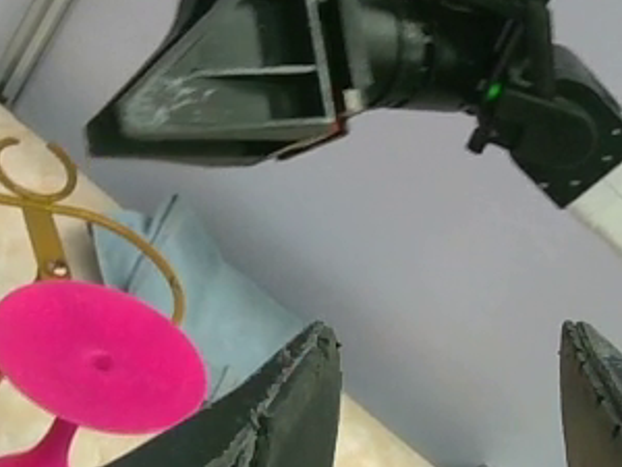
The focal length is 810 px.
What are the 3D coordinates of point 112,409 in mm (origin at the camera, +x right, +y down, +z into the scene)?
(-63, 58, 277)

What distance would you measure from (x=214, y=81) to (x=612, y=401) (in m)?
0.242

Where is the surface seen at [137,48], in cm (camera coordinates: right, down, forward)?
(-19.1, -20.8, 95.4)

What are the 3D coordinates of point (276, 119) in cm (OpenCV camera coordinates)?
(-1.3, -4.5, 32.7)

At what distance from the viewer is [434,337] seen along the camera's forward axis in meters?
0.935

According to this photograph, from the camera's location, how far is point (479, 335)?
91.5 cm

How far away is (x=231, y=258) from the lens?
0.986 metres

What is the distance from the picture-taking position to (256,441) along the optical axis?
0.093m

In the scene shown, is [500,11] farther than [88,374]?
Yes

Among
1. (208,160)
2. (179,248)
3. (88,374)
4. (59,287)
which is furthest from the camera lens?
(179,248)

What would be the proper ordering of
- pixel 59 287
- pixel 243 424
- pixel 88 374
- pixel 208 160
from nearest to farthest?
pixel 243 424 < pixel 88 374 < pixel 59 287 < pixel 208 160

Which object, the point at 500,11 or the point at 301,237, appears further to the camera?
the point at 301,237

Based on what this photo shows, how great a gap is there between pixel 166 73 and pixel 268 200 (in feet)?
2.097

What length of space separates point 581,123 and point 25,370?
0.266m

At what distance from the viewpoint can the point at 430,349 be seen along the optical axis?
94.3 cm

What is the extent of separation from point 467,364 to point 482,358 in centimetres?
2.0

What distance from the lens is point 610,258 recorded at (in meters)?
0.831

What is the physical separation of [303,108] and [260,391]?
233mm

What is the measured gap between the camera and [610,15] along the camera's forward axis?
743 millimetres

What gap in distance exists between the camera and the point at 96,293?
0.322 metres

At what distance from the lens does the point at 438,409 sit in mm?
970

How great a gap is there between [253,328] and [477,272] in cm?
25.2

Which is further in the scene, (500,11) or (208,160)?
(500,11)
